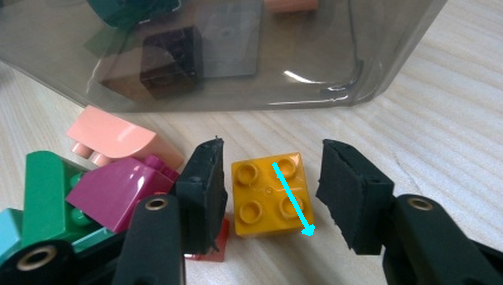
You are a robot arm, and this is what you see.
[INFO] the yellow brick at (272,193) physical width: 2.6 cm
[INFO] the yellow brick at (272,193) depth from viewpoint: 9.3 cm
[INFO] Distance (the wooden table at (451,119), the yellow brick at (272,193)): 10.3 cm
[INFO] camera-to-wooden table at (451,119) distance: 12.7 cm
